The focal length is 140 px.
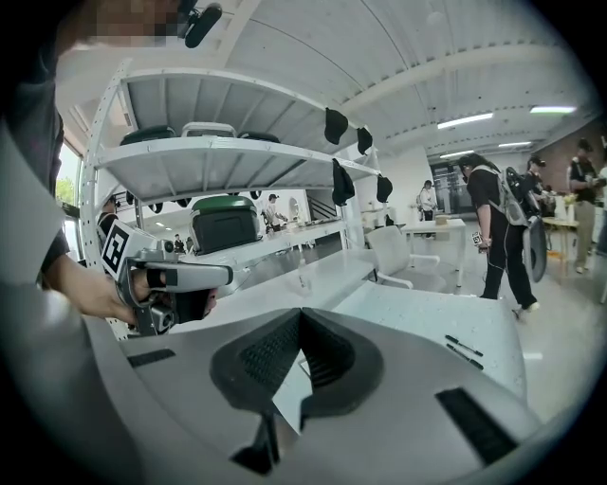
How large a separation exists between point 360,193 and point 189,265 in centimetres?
537.7

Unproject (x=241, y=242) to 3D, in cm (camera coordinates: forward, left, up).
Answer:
(60.7, 27.9, -1.0)

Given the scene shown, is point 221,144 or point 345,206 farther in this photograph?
point 345,206

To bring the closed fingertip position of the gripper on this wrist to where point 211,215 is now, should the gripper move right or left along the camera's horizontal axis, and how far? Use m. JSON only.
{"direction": "left", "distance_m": 0.372}

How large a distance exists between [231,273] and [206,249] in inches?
18.35

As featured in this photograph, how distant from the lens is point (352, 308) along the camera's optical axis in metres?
0.59

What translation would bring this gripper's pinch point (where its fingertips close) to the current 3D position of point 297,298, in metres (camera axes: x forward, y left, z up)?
(0.694, 0.033, -0.292)

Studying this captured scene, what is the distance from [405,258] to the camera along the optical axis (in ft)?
3.85

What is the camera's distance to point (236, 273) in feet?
10.00

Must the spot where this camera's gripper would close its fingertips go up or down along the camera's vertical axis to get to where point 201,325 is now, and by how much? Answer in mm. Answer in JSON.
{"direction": "down", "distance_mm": 403}

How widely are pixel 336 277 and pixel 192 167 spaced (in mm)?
1097

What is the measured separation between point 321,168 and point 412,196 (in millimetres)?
4303

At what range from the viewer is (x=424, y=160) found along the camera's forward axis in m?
3.21

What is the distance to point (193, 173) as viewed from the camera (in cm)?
59.6

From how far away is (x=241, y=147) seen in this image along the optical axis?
46.9cm

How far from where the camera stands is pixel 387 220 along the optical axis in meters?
1.32

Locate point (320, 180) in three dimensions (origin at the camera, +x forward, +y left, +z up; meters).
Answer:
(1.332, -0.155, 0.580)

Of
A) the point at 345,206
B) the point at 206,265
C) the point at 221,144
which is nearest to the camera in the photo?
the point at 206,265

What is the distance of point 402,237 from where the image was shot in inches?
49.42

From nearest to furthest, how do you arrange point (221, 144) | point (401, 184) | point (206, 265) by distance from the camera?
point (206, 265), point (221, 144), point (401, 184)

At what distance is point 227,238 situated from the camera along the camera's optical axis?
0.57 meters

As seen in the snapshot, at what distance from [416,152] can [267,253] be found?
17.176 feet

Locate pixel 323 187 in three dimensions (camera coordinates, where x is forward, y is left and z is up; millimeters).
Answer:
(1604, -230, 616)

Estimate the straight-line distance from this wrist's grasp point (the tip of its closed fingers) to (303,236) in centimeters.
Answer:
54.8

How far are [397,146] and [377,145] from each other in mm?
770

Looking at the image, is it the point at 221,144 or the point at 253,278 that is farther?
the point at 253,278

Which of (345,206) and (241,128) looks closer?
(241,128)
